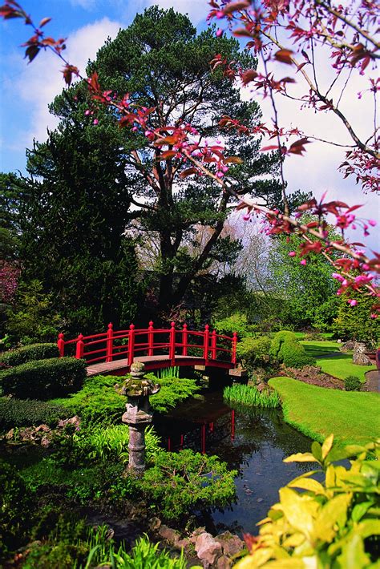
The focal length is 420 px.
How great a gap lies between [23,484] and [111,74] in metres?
15.0

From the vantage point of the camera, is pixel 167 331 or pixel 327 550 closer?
pixel 327 550

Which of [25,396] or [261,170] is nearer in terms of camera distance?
[25,396]

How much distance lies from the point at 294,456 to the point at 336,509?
589 mm

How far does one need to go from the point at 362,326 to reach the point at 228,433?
12.9m

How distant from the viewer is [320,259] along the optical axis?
22.8 metres

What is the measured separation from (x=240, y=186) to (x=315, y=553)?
1613 centimetres

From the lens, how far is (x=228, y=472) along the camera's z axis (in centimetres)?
683

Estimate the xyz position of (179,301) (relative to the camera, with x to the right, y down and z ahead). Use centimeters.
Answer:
(-42, 73, 1786)

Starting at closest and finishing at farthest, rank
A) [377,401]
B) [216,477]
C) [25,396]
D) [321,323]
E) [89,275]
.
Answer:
[216,477] < [25,396] < [377,401] < [89,275] < [321,323]

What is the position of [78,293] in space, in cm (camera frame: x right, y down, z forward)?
(-355, 29, 1342)

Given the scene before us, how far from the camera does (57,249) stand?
1375 centimetres

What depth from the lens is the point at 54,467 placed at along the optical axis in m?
6.32

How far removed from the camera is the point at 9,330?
42.9 ft

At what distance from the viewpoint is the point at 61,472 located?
6168 millimetres

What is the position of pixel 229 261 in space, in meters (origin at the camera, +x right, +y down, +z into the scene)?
(1.72, -0.99, 18.36)

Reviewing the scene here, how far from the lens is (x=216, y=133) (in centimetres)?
1717

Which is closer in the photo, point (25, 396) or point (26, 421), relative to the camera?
point (26, 421)

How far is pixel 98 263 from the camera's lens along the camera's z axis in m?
13.9

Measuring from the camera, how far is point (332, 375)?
618 inches

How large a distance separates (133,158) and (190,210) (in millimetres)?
4421

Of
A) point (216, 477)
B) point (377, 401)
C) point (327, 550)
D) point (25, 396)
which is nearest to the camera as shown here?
point (327, 550)

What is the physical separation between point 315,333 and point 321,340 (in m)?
1.03
